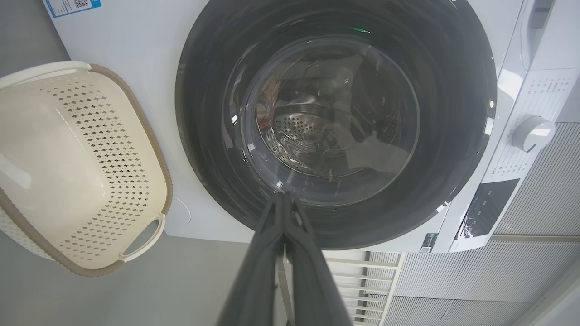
Range to point (66,253)?
(a) 323 mm
(b) 200 mm
(c) 123 mm
Answer: (a)
In three-dimensional space, how far apart are point (66,253) and point (350,240)?
(a) 225 mm
(b) 471 mm
Answer: (b)
the depth at point (128,189)?
(a) 439 mm
(b) 1958 mm
(c) 208 mm
(d) 928 mm
Answer: (a)
Quick one: depth of point (281,187)?
(a) 443 mm
(b) 705 mm
(c) 1781 mm
(d) 1120 mm
Answer: (a)
